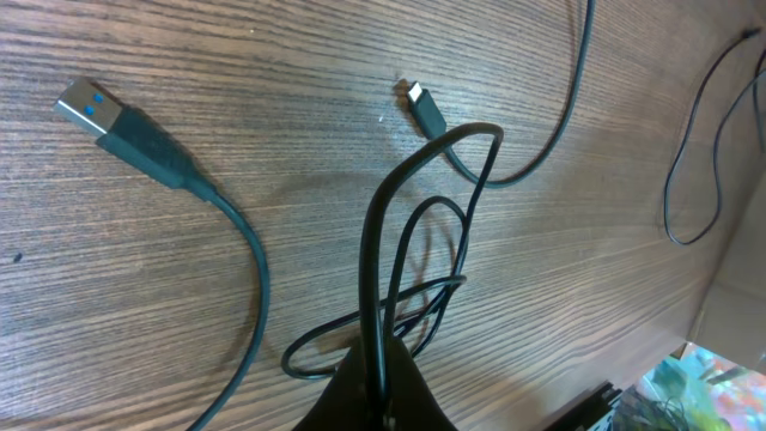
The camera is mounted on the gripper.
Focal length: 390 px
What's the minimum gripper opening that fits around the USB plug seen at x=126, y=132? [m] Around 0.015 m.
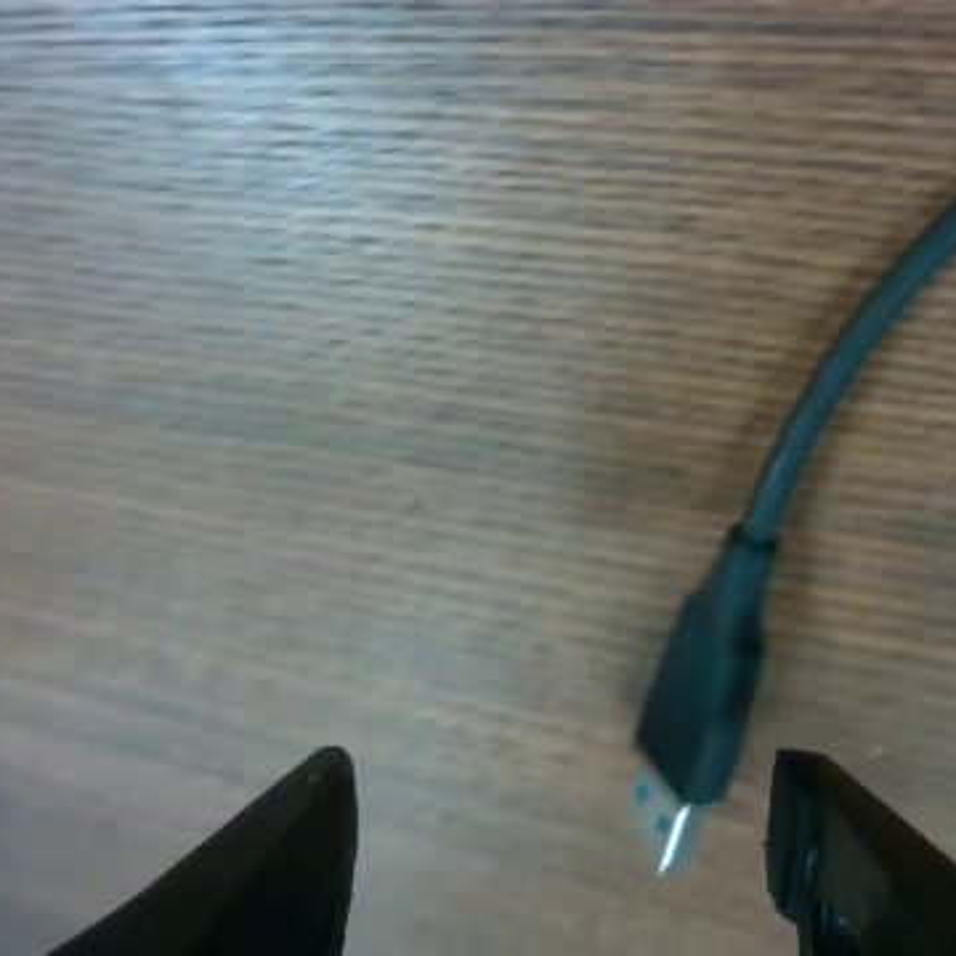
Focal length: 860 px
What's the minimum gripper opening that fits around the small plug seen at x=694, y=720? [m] Around 0.014 m.
